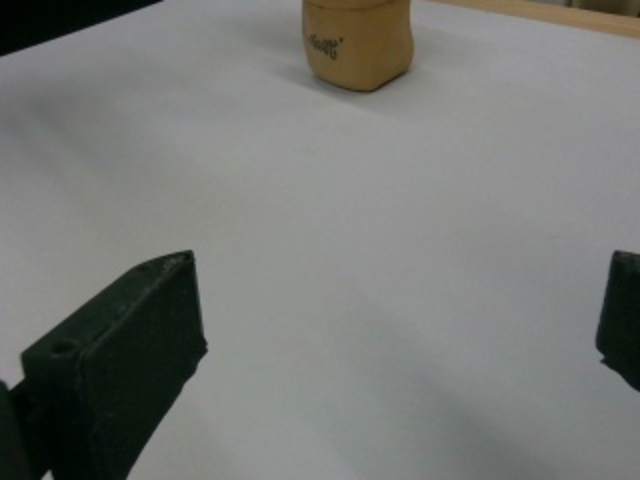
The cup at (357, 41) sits 29 centimeters from the camera.
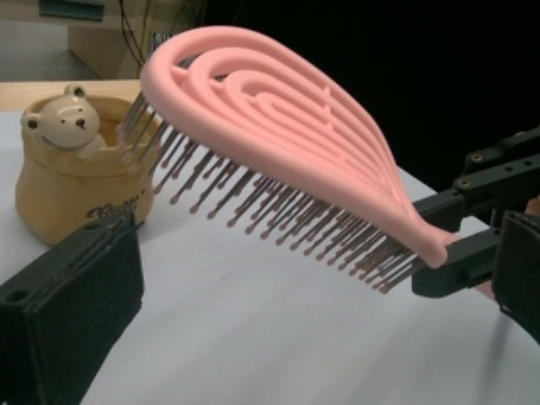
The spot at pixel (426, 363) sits 27 centimeters from the camera.
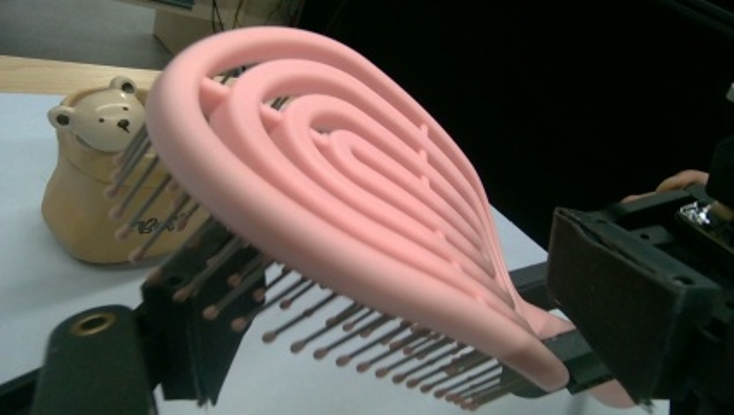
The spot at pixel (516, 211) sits 123 centimeters from the camera.
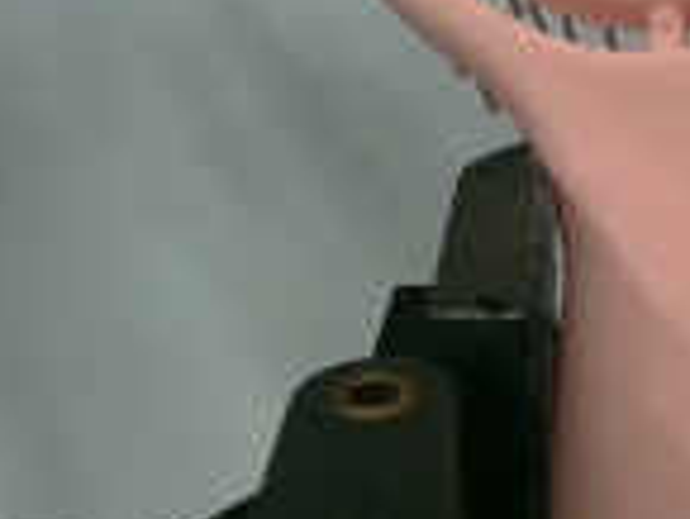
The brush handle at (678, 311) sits 7 centimeters from the camera.
